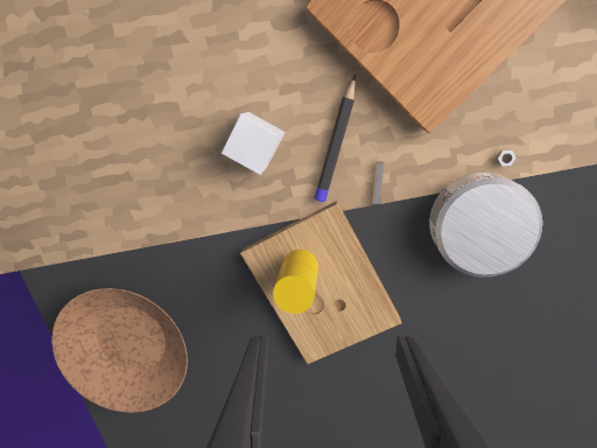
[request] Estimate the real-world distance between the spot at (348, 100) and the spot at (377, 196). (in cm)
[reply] 8.6 cm
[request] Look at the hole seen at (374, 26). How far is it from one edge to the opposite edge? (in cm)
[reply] 3.8 cm
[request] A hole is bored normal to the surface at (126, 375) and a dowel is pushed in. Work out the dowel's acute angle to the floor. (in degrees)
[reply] 53°
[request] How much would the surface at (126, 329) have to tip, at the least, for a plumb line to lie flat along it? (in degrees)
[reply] 90°
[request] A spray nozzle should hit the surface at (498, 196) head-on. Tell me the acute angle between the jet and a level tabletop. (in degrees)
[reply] 90°
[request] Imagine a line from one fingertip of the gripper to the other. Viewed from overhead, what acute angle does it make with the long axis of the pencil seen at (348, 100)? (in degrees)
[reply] 76°
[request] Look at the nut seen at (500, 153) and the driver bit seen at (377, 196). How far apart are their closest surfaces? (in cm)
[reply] 9.3 cm
